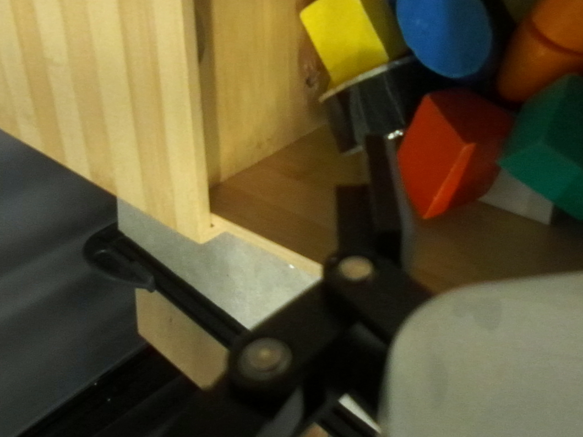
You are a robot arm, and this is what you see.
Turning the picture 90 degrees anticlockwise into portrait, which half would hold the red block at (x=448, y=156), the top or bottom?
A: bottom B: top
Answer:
B: top
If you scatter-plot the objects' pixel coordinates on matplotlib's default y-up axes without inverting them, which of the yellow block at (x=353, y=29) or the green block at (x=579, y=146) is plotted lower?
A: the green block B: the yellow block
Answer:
B: the yellow block
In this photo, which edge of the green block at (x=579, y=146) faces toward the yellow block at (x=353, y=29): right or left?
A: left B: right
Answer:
A: left
